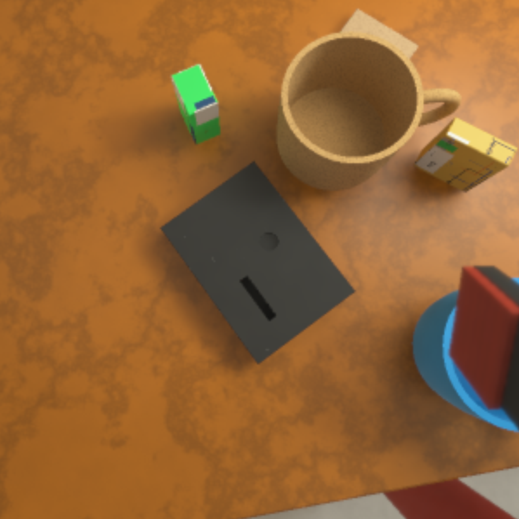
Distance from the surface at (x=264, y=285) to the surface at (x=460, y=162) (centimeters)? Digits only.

17.1

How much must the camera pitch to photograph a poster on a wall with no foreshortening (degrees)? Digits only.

82

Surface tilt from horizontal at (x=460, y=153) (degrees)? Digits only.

89

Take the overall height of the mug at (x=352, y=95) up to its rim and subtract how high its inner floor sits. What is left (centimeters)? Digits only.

7.6

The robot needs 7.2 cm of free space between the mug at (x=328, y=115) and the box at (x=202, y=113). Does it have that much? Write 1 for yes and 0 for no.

0

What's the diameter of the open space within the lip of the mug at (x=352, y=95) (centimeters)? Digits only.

8.9

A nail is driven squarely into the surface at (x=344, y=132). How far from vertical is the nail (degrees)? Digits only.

0

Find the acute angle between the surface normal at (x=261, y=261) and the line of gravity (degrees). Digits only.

0

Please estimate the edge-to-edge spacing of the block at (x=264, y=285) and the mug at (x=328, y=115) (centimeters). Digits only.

2.2

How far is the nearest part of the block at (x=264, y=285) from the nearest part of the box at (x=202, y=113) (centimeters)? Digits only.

4.1

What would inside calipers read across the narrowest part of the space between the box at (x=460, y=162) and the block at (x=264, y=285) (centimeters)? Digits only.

10.7

